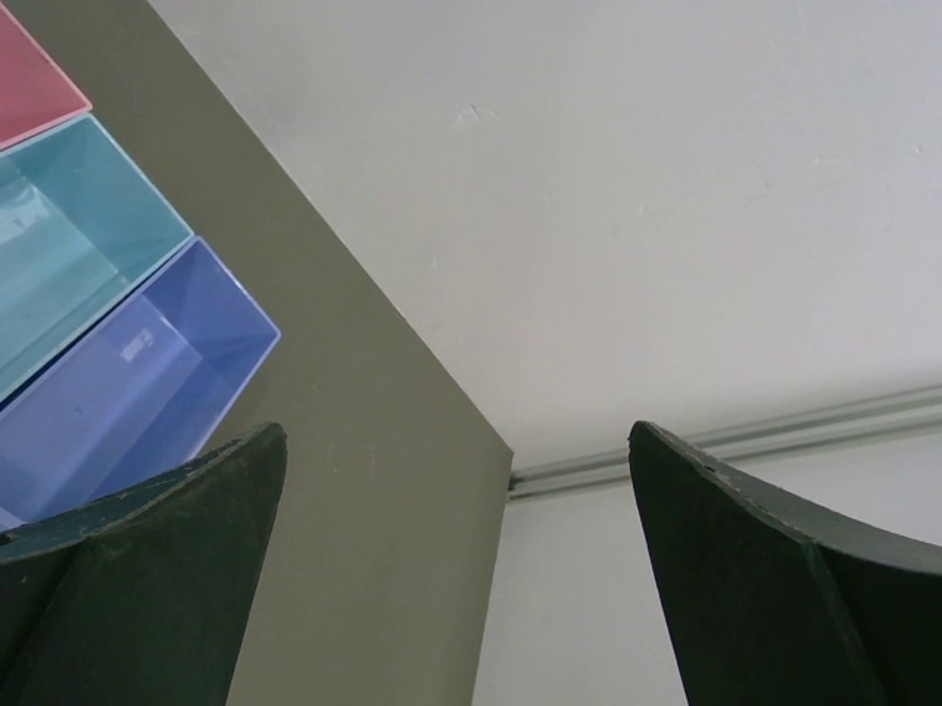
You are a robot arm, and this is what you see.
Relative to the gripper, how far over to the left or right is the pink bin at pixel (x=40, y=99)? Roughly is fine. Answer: In the left-right direction, the pink bin at pixel (x=40, y=99) is displaced from the claw by 21 centimetres to the left.
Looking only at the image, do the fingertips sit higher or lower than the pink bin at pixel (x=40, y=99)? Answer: In the image, the fingertips appear lower than the pink bin at pixel (x=40, y=99).
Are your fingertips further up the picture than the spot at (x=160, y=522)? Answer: Yes.
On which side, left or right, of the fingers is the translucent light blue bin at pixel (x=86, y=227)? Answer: Relative to the gripper, the translucent light blue bin at pixel (x=86, y=227) is on the left.
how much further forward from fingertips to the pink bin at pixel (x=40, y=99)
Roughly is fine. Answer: Projected onto the approach axis, the distance from the fingertips to the pink bin at pixel (x=40, y=99) comes to 20 centimetres.
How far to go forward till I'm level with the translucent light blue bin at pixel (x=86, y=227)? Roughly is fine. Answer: Along where the gripper points, the separation between its tips and the translucent light blue bin at pixel (x=86, y=227) is 18 centimetres.
